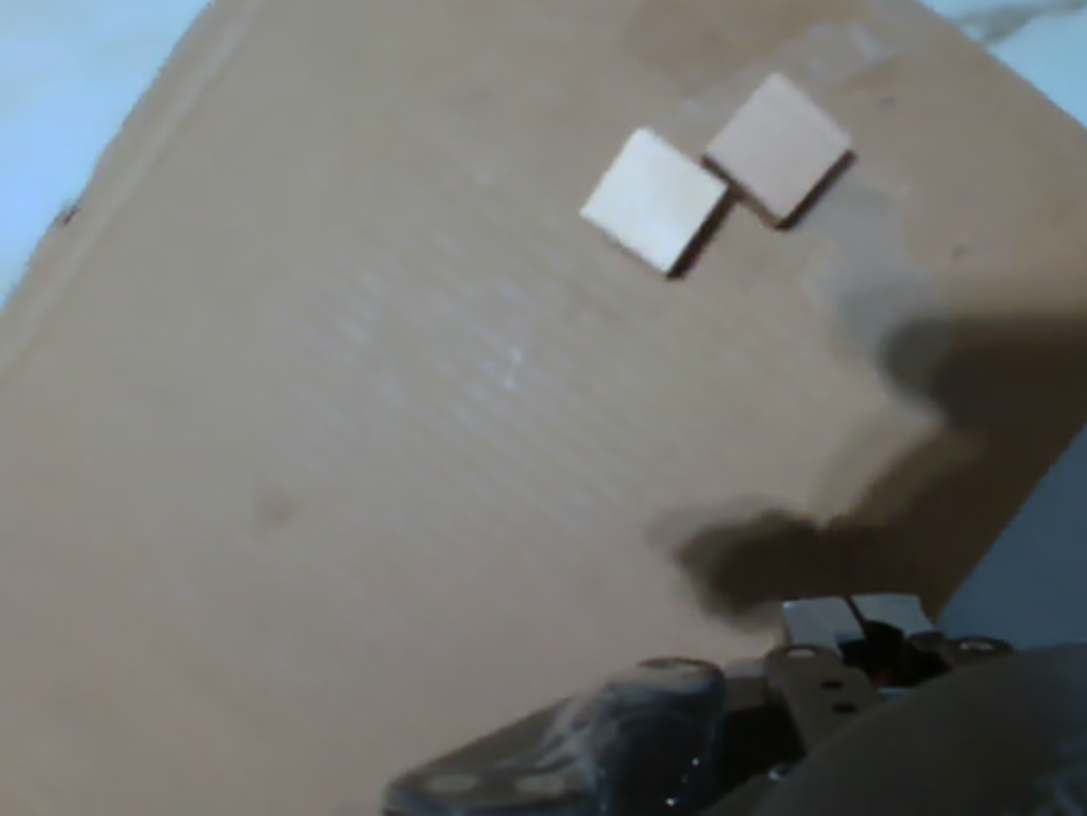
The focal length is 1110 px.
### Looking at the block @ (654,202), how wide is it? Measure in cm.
3.0

